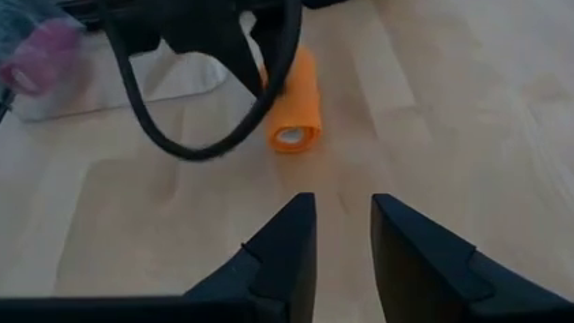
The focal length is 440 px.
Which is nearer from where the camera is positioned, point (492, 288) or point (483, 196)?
point (492, 288)

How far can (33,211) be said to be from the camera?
1.235 feet

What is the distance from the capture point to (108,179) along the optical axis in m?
0.387

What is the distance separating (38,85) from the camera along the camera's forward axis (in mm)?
453

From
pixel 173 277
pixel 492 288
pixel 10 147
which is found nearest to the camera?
pixel 492 288

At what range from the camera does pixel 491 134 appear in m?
0.353

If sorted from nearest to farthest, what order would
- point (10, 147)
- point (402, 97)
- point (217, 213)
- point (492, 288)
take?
point (492, 288) < point (217, 213) < point (402, 97) < point (10, 147)

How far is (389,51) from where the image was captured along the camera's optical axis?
0.443m

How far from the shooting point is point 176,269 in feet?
1.047

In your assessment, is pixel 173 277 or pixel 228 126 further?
pixel 228 126

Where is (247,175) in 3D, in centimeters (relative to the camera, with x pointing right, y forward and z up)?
(-3.2, 36.6, -1.1)

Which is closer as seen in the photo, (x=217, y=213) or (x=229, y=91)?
(x=217, y=213)

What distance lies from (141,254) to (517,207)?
27.2 centimetres

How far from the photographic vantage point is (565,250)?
281 millimetres

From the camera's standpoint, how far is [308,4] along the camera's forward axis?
29.5cm

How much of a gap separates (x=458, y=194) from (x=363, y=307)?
0.362ft

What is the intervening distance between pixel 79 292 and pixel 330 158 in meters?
0.209

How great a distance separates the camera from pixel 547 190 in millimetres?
311

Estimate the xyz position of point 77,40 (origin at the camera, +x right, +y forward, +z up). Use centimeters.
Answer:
(-24.2, 50.6, 14.0)

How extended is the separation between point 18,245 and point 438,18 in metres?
0.450

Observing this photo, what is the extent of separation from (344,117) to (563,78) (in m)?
0.199

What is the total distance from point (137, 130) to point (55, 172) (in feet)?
0.261

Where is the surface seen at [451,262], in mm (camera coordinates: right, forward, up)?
(26, 70, -16)
